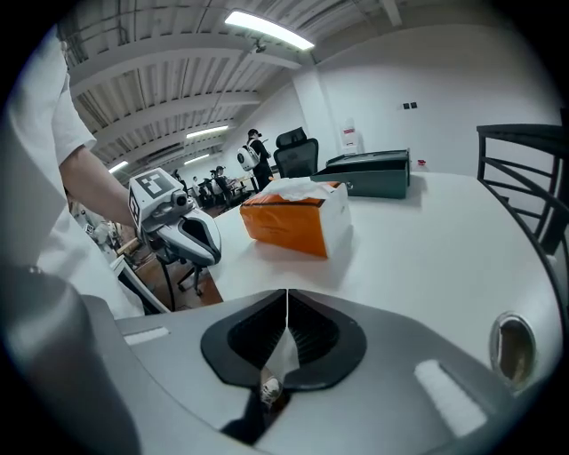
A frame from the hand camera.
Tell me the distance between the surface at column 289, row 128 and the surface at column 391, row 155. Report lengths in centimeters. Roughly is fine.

~305 centimeters

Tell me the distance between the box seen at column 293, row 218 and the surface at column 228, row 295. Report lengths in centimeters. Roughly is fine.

~13 centimeters

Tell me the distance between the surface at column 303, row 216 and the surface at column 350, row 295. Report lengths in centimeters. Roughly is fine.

~10 centimeters

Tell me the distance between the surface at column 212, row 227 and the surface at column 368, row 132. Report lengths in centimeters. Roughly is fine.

~256 centimeters

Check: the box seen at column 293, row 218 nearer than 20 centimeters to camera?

Yes

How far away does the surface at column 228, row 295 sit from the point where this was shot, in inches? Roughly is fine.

~6 inches

